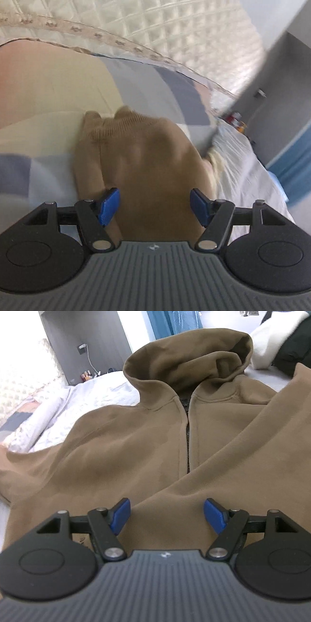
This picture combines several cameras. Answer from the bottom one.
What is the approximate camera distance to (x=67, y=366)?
117.3 cm

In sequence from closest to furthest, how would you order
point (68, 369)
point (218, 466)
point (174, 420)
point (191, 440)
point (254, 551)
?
point (254, 551)
point (218, 466)
point (191, 440)
point (174, 420)
point (68, 369)

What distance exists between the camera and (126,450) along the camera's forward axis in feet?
0.89

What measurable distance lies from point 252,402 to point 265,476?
0.17 meters

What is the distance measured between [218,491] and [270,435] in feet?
0.31

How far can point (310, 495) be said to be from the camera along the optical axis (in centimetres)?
12.0

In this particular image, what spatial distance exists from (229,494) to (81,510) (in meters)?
0.19

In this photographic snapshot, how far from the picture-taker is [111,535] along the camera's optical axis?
2.75 inches

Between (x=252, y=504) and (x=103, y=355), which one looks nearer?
(x=252, y=504)

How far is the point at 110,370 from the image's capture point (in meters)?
1.38

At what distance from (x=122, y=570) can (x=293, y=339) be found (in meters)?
0.52

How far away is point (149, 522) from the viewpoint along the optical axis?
153 mm

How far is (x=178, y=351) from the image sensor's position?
0.33m

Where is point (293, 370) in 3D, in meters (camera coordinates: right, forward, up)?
(0.331, 0.282, 0.232)

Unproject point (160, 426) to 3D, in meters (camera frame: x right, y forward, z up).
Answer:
(0.009, 0.300, 0.069)

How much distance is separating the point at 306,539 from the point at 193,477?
14.0 cm

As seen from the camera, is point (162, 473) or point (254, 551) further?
point (162, 473)

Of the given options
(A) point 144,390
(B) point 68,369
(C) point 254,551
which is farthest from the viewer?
(B) point 68,369

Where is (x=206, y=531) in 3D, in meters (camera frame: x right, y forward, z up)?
(0.040, 0.132, -0.053)

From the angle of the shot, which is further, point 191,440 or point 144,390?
point 144,390

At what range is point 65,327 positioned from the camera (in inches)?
41.01

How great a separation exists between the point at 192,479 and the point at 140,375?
0.33m

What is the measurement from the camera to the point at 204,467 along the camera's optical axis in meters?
0.19
